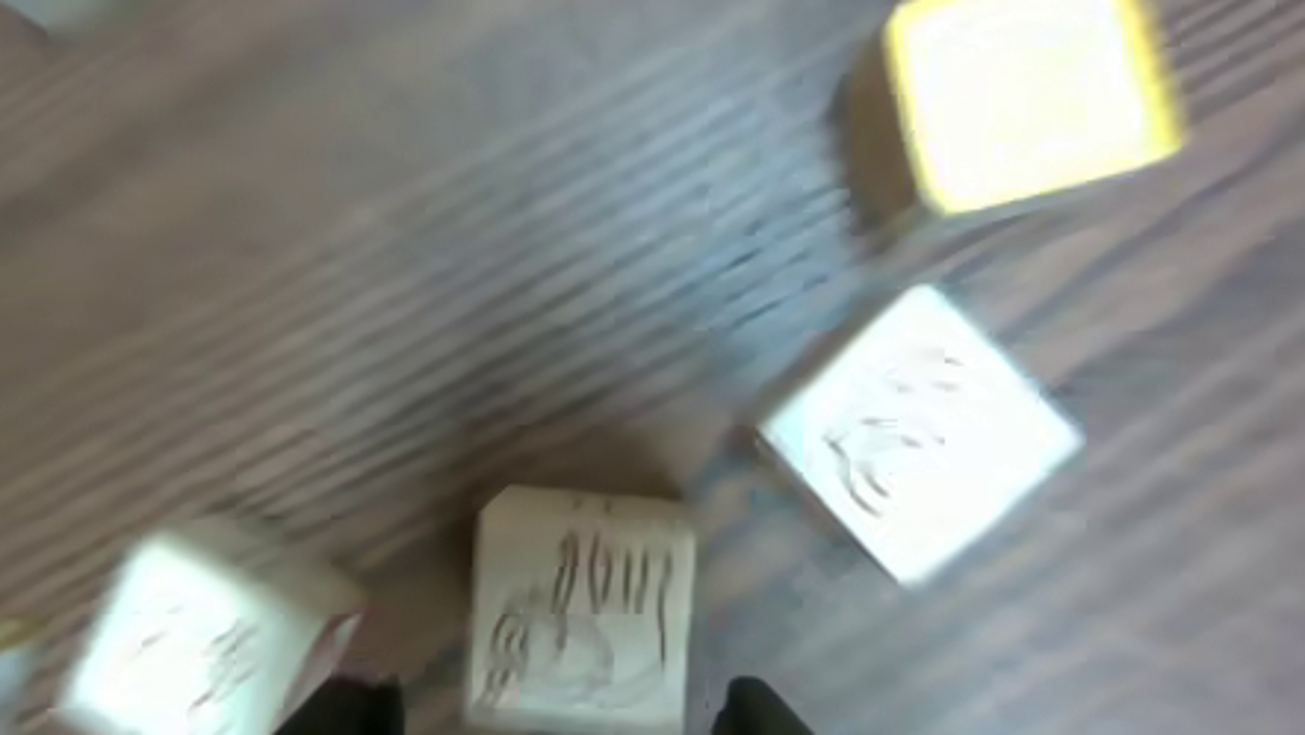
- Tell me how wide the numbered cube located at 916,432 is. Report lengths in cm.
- 3.1 cm
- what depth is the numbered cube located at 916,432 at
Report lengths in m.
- 0.128 m
